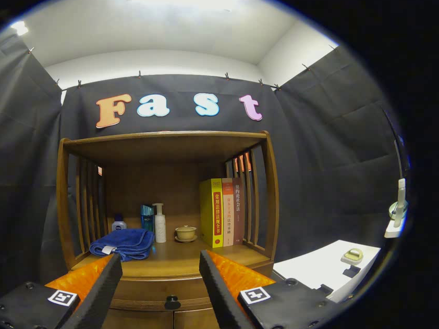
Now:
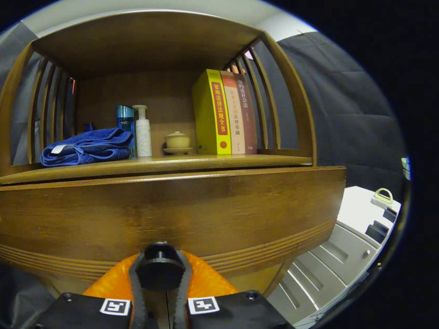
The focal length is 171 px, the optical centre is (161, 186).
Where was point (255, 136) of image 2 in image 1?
[242, 230]
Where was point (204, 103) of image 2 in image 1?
[207, 204]
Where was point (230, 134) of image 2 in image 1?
[223, 234]
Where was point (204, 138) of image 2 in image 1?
[206, 229]
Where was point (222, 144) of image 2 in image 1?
[217, 241]
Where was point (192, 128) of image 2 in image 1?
[197, 219]
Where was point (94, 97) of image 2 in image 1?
[119, 187]
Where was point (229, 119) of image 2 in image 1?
[223, 222]
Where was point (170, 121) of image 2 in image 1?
[181, 213]
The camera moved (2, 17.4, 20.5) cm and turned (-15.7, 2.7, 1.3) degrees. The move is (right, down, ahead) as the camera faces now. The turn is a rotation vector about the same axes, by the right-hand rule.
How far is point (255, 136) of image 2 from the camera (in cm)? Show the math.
In image 1: (242, 230)
Lens distortion: too large to triangulate
Depth by eye ≈ 38.7 cm
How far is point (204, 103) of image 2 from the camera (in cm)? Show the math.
In image 1: (207, 204)
Lens distortion: too large to triangulate
Depth by eye ≈ 41.9 cm
